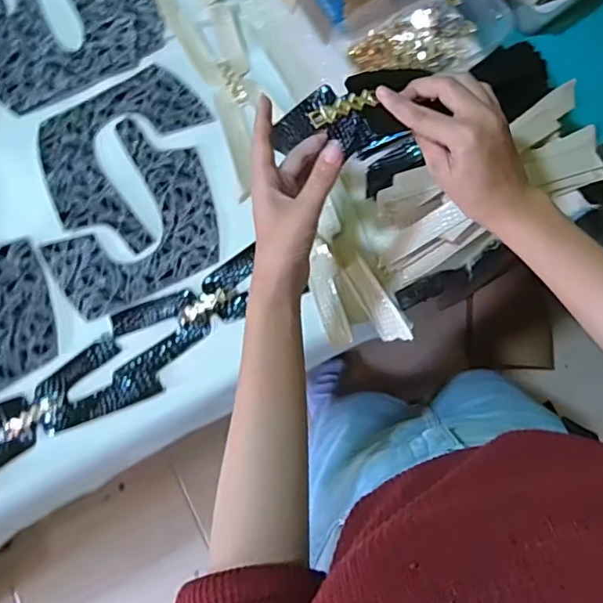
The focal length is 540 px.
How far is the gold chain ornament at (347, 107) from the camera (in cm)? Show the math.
Endpoints: (310, 122), (375, 94)
Physical size ~ 5.1 cm
Size in the image = sqrt((375 - 310)**2 + (122 - 94)**2) = 71 px
Depth = focal length * physical size / size in the image = 540 * 5.1 / 71 = 38.8 cm
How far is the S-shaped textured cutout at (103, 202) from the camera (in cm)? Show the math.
Endpoints: (127, 78), (127, 306)
Physical size ~ 24.6 cm
Size in the image = 306 - 78 = 228 px
Depth = focal length * physical size / size in the image = 540 * 24.6 / 228 = 58.3 cm
